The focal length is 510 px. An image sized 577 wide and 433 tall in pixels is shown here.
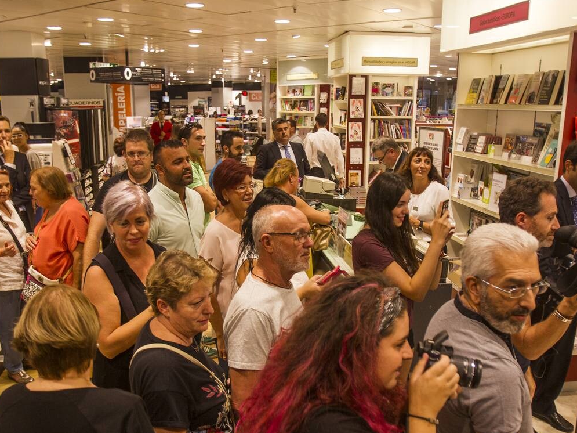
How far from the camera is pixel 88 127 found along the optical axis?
10633 mm

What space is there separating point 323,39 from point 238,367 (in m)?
9.99

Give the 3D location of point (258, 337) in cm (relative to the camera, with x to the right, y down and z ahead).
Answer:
(-10, 42, 177)

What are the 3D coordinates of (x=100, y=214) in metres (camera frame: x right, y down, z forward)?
(-1.13, -0.01, 3.14)

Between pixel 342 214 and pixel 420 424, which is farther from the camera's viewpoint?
pixel 342 214

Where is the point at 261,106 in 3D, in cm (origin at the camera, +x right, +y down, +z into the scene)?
(-165, -671, 3149)

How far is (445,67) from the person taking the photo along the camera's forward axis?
18056 mm

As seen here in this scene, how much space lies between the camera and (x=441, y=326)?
5.26 ft

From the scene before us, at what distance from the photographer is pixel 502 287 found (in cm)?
152

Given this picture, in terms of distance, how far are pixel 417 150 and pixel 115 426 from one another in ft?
11.8

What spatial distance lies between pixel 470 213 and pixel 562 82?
6.49 ft

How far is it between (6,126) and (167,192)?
13.6 feet

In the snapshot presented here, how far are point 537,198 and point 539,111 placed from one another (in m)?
2.16

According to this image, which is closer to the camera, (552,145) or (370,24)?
(552,145)

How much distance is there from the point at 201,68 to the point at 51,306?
21.3 meters

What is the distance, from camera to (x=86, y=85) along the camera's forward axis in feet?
52.9

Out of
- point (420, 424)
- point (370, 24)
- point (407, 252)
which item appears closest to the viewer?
point (420, 424)

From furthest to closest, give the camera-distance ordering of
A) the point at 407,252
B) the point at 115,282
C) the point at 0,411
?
the point at 407,252
the point at 115,282
the point at 0,411

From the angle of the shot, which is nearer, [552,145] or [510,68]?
[552,145]

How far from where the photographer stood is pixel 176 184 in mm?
3336

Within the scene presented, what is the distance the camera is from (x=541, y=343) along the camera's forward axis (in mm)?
1882

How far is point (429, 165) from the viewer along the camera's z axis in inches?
173

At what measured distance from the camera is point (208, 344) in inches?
162
